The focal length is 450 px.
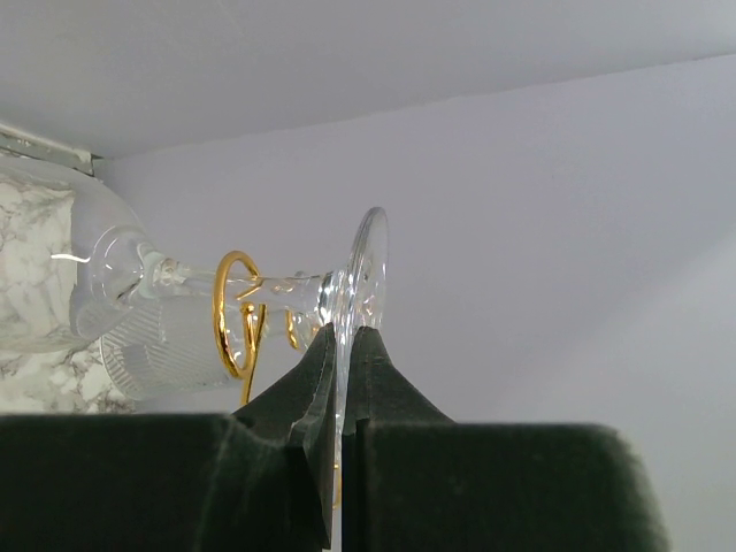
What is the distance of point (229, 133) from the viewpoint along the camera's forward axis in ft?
2.073

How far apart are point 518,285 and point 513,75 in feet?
0.890

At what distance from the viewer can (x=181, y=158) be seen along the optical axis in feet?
2.145

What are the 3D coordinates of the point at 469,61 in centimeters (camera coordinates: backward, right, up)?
(-51.2, 11.3, 25.2)

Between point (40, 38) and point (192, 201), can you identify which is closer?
point (40, 38)

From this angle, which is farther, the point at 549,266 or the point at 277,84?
the point at 549,266

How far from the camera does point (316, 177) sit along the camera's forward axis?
63.8cm

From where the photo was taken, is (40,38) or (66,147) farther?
(66,147)

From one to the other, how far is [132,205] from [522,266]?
0.569 m

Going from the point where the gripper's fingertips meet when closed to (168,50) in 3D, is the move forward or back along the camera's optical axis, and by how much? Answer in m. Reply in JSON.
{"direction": "forward", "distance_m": 0.253}

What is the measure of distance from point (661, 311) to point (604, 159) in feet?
0.708

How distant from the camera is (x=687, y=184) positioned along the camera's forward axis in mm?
585

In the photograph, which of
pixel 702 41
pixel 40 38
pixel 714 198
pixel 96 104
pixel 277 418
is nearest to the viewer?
pixel 277 418

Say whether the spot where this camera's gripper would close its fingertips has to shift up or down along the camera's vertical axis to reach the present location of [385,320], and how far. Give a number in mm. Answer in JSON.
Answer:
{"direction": "down", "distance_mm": 36}

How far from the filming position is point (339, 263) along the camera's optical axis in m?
0.639

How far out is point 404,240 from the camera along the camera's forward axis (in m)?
0.629

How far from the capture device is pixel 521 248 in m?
0.612

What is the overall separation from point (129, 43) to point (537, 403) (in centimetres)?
61.7

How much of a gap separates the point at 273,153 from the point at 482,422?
656 mm

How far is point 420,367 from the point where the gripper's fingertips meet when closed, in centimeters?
49.8

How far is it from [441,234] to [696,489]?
481 mm

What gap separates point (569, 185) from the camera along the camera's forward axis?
0.603 m

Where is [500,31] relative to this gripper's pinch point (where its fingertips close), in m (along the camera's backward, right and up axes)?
(-0.305, 0.138, 0.273)

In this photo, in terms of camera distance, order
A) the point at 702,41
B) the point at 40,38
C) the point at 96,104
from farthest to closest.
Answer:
the point at 702,41 > the point at 96,104 > the point at 40,38

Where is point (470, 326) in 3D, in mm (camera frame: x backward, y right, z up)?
(-622, 138, -61)

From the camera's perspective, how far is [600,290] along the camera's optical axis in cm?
60.1

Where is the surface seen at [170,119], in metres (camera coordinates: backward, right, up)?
(-0.555, -0.249, 0.202)
